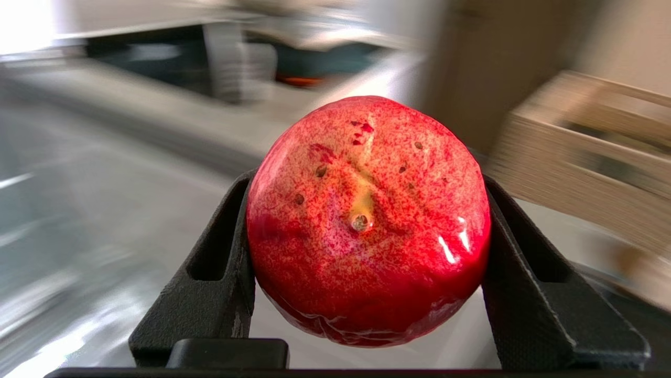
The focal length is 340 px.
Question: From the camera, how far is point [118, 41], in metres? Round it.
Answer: 0.55

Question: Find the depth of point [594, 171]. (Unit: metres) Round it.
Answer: 0.59

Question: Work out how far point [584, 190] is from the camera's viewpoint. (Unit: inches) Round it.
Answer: 24

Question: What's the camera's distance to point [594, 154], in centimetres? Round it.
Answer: 58

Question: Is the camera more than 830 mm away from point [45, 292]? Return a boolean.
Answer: false

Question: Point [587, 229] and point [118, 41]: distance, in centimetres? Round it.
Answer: 88

